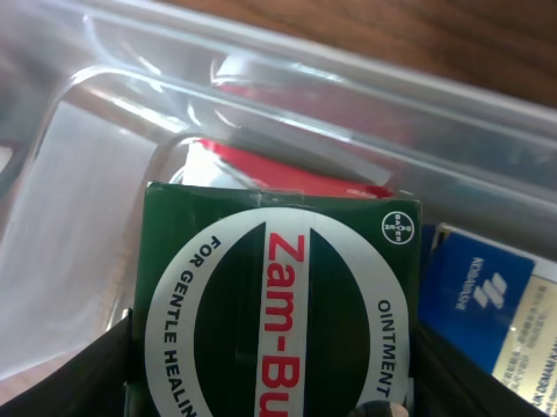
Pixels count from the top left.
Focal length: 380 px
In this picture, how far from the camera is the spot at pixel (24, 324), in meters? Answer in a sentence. From where the picture was taken, the spot at pixel (24, 324) is about 0.174 meters away.
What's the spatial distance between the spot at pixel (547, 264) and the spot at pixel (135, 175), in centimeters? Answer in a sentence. As the crow flies, the spot at pixel (547, 264) to the spot at pixel (135, 175) is 16.1 centimeters.
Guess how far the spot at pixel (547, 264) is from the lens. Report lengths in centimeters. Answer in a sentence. Seen from the camera, the spot at pixel (547, 264) lies at a depth of 11.9 centimeters.
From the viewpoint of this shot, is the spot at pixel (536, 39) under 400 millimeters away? yes
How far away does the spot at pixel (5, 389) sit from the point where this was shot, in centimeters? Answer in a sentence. In this image, the depth of the spot at pixel (5, 389) is roughly 17.4 centimeters.
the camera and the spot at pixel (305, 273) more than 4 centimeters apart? yes
